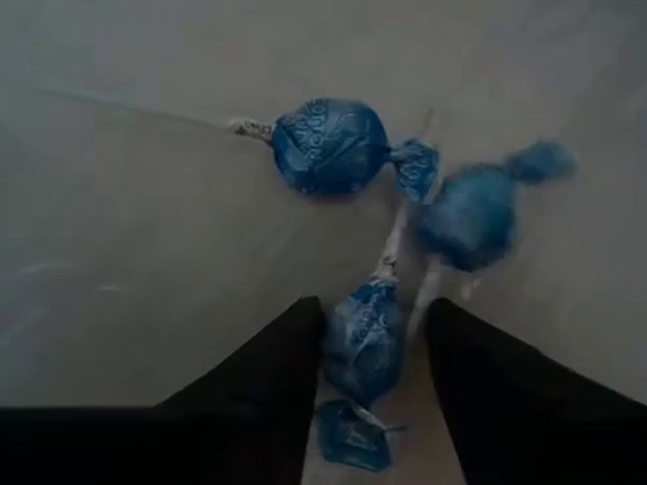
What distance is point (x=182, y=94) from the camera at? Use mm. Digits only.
107

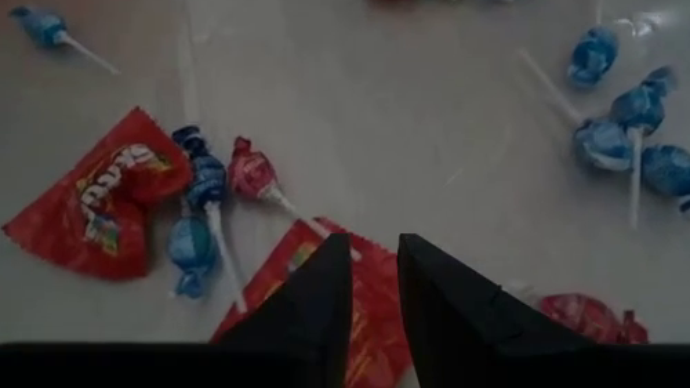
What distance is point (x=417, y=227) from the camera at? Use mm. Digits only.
200

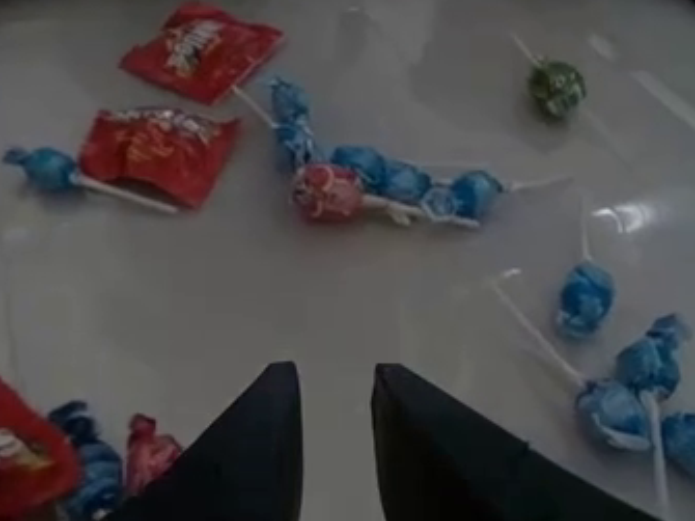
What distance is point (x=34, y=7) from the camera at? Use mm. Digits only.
444

